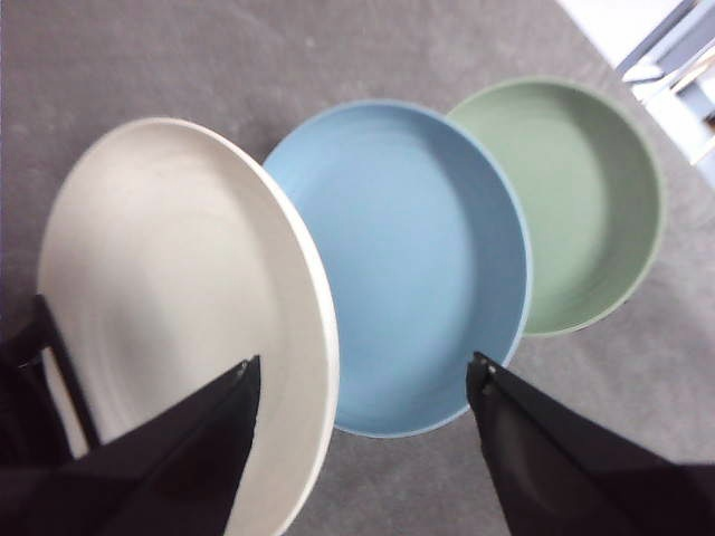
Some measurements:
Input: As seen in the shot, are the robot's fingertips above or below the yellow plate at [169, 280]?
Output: below
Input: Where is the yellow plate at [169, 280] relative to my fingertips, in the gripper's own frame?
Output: 0.101 metres to the left; 0.026 metres down; 0.128 metres forward
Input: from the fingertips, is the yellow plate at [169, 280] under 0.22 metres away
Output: yes
